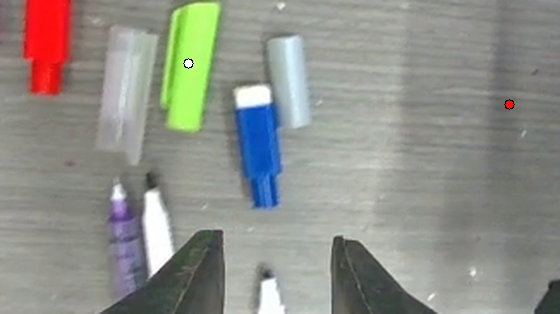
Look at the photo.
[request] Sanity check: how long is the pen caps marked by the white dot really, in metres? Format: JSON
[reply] {"value_m": 0.041}
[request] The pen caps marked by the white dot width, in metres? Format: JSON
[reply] {"value_m": 0.016}
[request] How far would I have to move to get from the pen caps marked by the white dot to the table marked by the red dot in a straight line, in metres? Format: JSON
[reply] {"value_m": 0.120}
